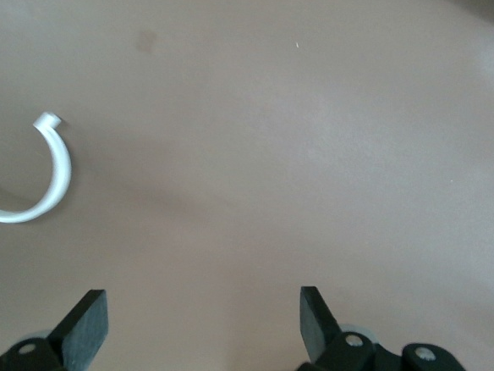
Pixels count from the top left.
Would you say the white curved strip at (46, 124) is left or right of the gripper?
1. right 2. left
=> 2
What's the remaining forward stroke to the white curved strip at (46, 124)?
1. 11.8 inches 2. 19.8 inches
=> 1
